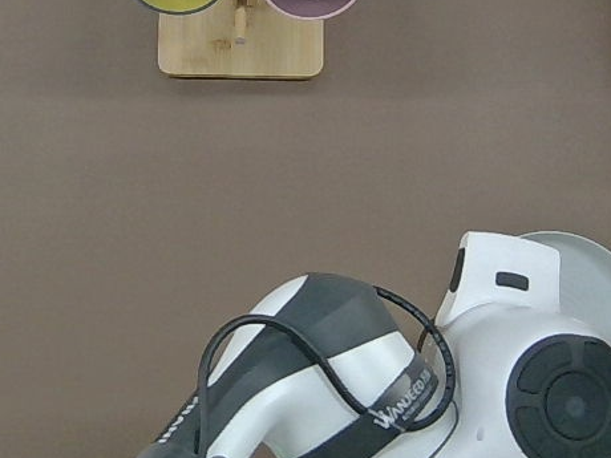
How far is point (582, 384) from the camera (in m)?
0.45
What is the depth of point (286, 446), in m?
0.49
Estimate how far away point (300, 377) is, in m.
0.47
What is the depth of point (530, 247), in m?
0.61
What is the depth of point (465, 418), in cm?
48.4
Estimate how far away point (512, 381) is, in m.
0.45
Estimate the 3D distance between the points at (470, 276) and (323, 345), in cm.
16.1
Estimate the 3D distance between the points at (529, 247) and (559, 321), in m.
0.14
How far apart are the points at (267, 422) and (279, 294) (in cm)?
7.5
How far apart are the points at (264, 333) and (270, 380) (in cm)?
2.6
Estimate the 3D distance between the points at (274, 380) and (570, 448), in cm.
14.8
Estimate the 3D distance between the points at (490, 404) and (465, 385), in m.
0.04
